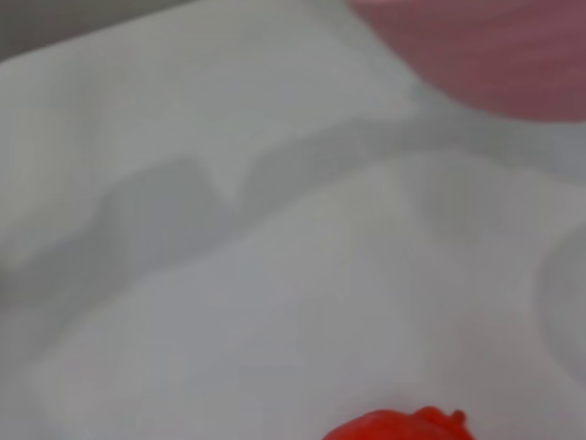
### What distance is point (68,390) from the camera at?
Options: 31.1 centimetres | 54.8 centimetres | 17.7 centimetres | 10.1 centimetres
31.1 centimetres

### Point (62,61) vs point (203,144): is the first one farther from the camera?
Options: Yes | No
Yes

### 100 centimetres — is point (108,65) closer than that to the camera?
Options: Yes | No
Yes

### Could you work out the distance between point (68,390) and point (226,400)?
Options: 33.6 centimetres | 9.0 centimetres | 17.4 centimetres | 65.1 centimetres
9.0 centimetres

### I'm trying to figure out if point (226,400) or point (284,32) is closer to the camera. Which?
Options: point (284,32) | point (226,400)
point (226,400)

### please estimate depth for point (130,44)
Options: 61.0 centimetres | 279.6 centimetres | 130.6 centimetres
61.0 centimetres

### dist point (284,32) to point (203,144)?
Options: 17.7 centimetres | 30.1 centimetres | 10.4 centimetres
17.7 centimetres

